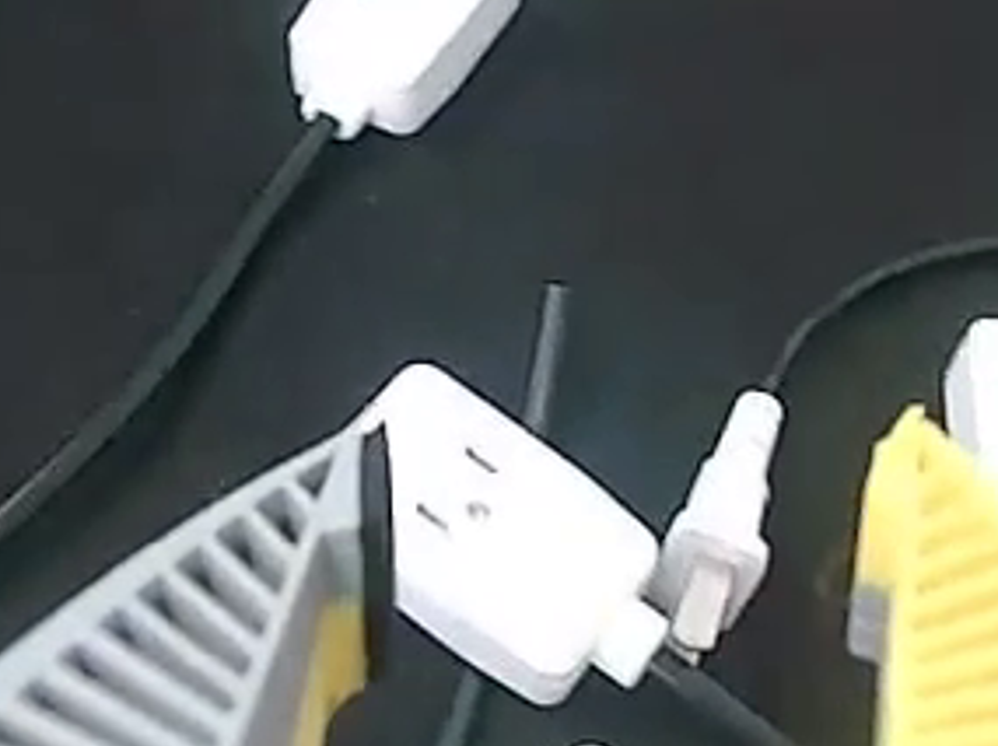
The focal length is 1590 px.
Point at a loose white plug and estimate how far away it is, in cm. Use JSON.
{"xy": [716, 523], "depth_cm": 24.1}
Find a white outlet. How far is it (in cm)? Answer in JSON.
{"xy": [502, 544], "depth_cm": 23.5}
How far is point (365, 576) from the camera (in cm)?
11.3
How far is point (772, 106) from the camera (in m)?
0.322
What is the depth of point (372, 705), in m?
0.242
